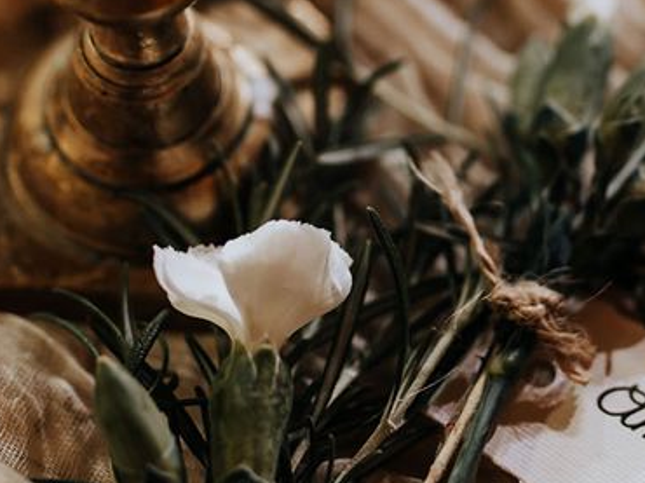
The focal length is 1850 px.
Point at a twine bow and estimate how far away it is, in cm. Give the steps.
Pixel: (516, 293)
Edges: (422, 164), (588, 380)
Span in pixels = sqrt((588 - 422)**2 + (380 - 164)**2) = 272 px
Real span ~ 5.3 cm
Distance = focal length * real span / span in pixels = 1850 * 5.3 / 272 = 36.0 cm
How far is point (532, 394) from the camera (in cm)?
36.7
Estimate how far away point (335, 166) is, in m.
0.395
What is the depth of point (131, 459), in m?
0.319
